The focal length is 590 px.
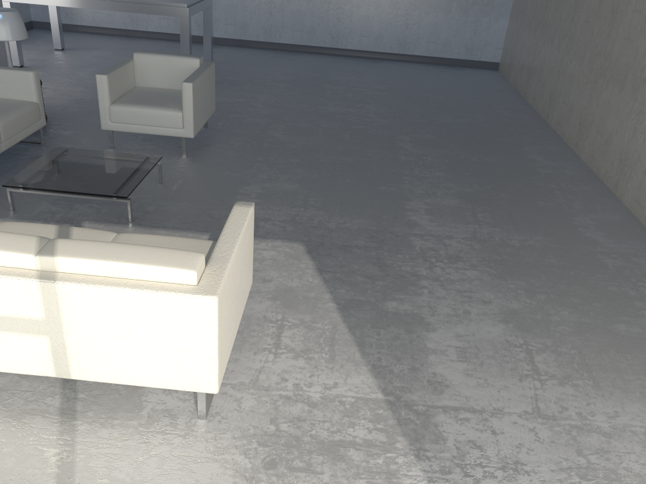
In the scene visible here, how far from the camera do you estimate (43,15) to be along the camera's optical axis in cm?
887

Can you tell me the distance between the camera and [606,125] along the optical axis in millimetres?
5040

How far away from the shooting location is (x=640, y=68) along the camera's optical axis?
4559 millimetres

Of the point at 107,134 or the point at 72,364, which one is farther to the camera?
the point at 107,134

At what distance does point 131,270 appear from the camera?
206 cm

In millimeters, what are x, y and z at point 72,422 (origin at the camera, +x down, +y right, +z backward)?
(686, -953, -2247)

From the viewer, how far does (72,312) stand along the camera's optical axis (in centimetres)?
208

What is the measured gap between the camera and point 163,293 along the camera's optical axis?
2022 millimetres

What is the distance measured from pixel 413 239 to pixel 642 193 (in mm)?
1865

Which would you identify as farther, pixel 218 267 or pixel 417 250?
pixel 417 250

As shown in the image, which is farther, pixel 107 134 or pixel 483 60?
pixel 483 60

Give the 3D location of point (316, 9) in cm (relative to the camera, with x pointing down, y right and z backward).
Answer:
(-338, -10, -862)

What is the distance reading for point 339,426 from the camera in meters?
2.34

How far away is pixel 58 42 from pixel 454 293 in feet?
22.3

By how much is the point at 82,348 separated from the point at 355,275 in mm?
1613

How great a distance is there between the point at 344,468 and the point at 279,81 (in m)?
5.84

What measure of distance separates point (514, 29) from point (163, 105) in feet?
18.3

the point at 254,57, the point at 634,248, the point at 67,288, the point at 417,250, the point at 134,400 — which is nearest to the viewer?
the point at 67,288

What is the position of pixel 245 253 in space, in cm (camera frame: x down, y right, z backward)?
(5, -34, -258)

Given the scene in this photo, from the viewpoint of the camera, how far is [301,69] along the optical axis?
25.9 ft

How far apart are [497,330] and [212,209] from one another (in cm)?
199

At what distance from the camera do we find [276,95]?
6633 mm

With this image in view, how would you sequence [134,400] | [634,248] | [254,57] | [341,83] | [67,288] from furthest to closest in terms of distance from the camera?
[254,57] → [341,83] → [634,248] → [134,400] → [67,288]
